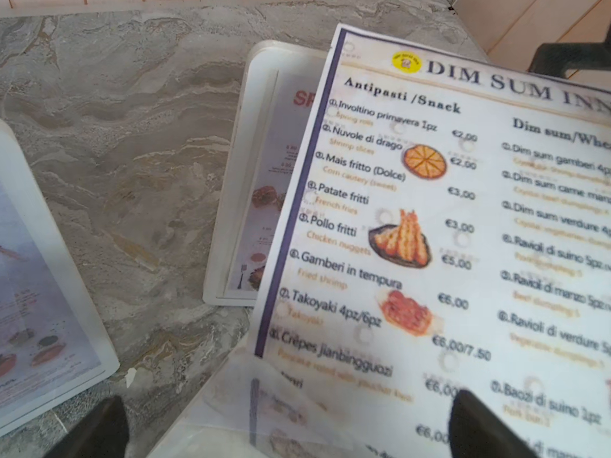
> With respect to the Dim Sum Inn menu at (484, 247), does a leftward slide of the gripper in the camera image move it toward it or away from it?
away from it
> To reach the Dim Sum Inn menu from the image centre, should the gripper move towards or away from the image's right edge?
towards
